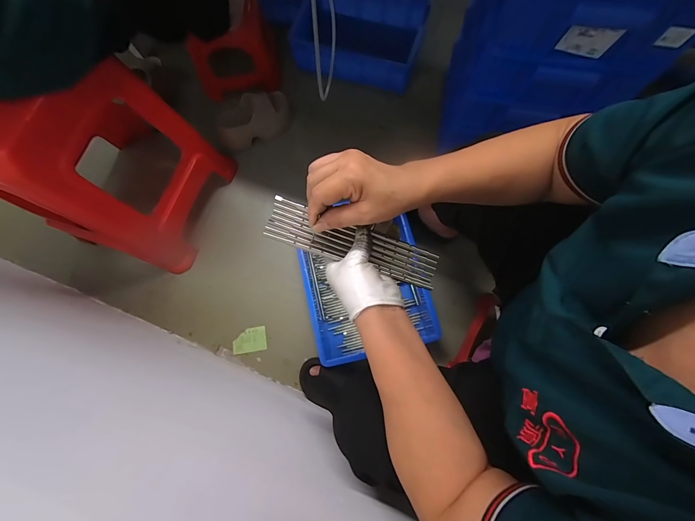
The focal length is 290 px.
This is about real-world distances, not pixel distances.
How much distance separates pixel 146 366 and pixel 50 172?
0.38 m

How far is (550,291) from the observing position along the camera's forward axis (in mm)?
272

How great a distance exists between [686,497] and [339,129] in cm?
101.9

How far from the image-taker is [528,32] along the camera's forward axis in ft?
1.59

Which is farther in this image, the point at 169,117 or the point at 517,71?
the point at 169,117

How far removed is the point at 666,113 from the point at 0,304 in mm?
963

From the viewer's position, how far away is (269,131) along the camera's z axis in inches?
37.15

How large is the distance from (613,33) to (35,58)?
862 millimetres

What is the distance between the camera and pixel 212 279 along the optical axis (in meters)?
0.86

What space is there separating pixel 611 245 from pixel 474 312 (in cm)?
64.5

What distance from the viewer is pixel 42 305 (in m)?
0.64

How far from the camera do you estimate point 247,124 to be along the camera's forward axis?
0.92m

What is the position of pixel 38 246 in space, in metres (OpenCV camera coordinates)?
(-0.903, -0.041, 0.861)

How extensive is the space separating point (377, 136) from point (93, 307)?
983 millimetres

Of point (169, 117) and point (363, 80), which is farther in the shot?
point (363, 80)

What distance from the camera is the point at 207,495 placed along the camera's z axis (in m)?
0.30

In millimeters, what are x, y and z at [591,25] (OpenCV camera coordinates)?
(376, -363, 454)

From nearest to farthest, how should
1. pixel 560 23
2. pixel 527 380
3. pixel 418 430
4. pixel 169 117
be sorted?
pixel 527 380, pixel 418 430, pixel 560 23, pixel 169 117

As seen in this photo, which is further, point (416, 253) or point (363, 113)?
point (363, 113)

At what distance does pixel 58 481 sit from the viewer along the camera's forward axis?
9.88 inches

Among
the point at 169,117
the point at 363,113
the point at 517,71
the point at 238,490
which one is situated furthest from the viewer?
the point at 363,113

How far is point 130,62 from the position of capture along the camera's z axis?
1.05 meters

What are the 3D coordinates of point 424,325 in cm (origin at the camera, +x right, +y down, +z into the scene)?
(21.1, 17.8, 80.6)
